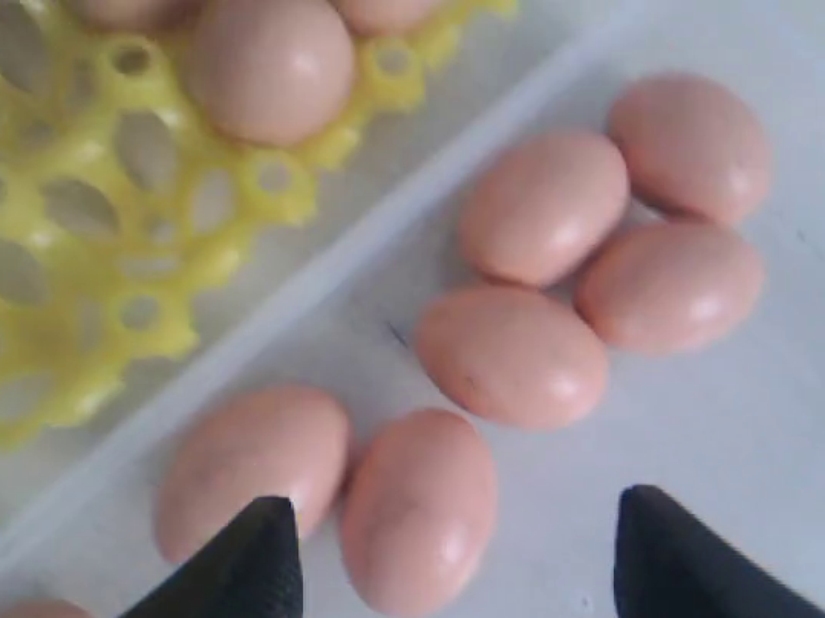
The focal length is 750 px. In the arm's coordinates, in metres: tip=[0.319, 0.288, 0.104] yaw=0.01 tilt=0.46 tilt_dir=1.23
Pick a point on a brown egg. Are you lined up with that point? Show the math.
Brown egg: pixel (420, 513)
Going straight down, the gripper lands at: (394, 484)
Gap right in the picture ≈ 0.006 m
Gap up in the picture ≈ -0.007 m
Picture right, in the arm's axes = (cos(yaw), sin(yaw)) = (cos(0.01), sin(0.01)) = (1.000, 0.010)
Picture up, in the arm's axes = (-sin(yaw), cos(yaw)) = (-0.010, 1.000)
Move = gap right × picture right + gap up × picture up = 0.006 × (1.000, 0.010) + (-0.007) × (-0.010, 1.000) = (0.006, -0.007) m
Goal = tip + move = (0.319, 0.288) + (0.006, -0.007) = (0.325, 0.281) m
Distance to move = √(0.006² + (-0.007)²) = 0.009 m
Lined up (within 0.02 m)? 0.009 < 0.02, so yes
